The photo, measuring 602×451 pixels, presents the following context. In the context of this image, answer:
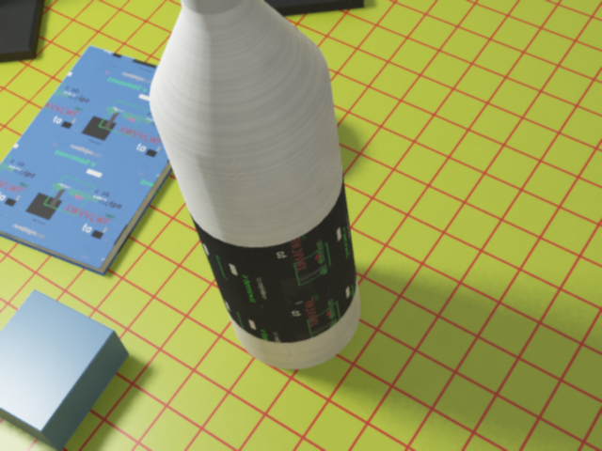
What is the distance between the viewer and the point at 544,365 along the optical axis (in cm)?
61.6

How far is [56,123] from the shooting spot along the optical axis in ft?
2.493

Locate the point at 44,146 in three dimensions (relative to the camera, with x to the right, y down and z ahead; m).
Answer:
(-0.199, -0.062, 0.749)

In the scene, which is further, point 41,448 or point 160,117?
point 41,448

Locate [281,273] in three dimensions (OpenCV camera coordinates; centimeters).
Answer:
(-1.1, 2.7, 53.0)

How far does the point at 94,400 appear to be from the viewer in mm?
635

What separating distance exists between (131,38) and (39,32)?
0.271 ft

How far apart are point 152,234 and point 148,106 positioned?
0.373 ft

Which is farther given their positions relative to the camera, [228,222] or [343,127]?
[343,127]

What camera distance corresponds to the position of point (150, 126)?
0.747 metres

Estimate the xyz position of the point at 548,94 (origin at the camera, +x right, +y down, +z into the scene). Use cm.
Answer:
(18.9, -10.0, 73.4)

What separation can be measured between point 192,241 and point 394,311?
15.7cm

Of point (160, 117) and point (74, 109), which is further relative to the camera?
point (74, 109)

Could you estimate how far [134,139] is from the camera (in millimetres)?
742

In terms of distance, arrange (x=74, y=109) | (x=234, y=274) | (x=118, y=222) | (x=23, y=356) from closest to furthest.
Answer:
(x=234, y=274) → (x=23, y=356) → (x=118, y=222) → (x=74, y=109)

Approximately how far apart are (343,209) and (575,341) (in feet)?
0.641

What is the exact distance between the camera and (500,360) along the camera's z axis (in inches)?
24.48

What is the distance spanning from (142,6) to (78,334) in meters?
0.337

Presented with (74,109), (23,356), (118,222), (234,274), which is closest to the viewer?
(234,274)

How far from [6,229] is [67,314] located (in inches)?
4.44

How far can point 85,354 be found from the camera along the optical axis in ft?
2.021

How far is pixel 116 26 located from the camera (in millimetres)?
827

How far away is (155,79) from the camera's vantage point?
0.460 metres
